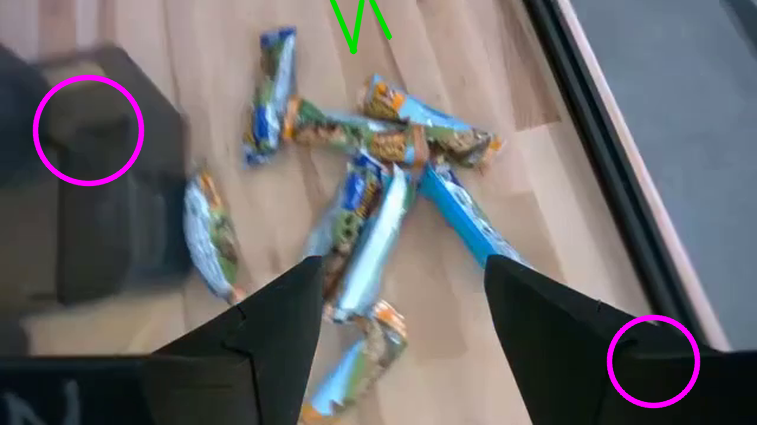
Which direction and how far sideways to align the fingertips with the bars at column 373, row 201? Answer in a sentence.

The sideways correction needed to align the end effector with the bars at column 373, row 201 is 1.3 cm to the left.

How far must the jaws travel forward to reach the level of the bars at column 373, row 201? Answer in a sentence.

Measured along the approach axis, the fingertips are short of the bars at column 373, row 201 by 19.7 cm.

